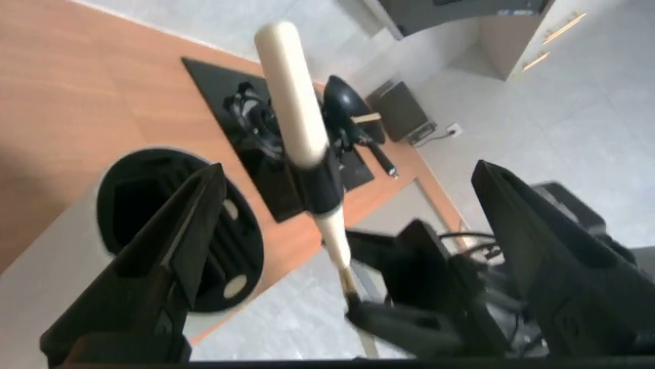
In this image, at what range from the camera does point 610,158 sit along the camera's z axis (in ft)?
6.137

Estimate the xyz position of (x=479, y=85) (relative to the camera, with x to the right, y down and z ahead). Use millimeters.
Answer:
(943, -631, 2064)

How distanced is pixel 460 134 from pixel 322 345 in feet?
5.026

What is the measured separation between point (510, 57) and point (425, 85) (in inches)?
21.34

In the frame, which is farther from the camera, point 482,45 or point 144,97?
point 482,45

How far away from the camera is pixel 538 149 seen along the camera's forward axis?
6.536 feet

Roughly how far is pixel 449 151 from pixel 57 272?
7.012 ft

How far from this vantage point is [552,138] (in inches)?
77.26

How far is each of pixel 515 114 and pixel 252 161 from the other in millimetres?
1873

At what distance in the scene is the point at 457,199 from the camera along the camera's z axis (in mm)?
1932

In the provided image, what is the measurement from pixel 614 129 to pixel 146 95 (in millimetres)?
2323

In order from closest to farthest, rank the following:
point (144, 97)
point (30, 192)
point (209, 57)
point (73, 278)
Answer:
point (73, 278)
point (30, 192)
point (144, 97)
point (209, 57)

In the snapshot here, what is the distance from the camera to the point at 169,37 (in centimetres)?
72.2

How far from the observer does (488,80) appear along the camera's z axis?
80.46 inches

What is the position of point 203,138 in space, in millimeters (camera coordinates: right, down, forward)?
(-244, -92, 641)

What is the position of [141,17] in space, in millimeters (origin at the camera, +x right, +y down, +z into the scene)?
(-381, -342, 664)

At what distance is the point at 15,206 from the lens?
0.335m

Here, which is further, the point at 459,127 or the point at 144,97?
the point at 459,127

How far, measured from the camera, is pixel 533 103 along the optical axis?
6.483 feet

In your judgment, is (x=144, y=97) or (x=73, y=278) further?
(x=144, y=97)

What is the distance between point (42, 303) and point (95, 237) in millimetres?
84

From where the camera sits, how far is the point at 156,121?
22.12 inches

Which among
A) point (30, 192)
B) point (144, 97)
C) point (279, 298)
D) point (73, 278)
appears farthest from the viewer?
point (279, 298)
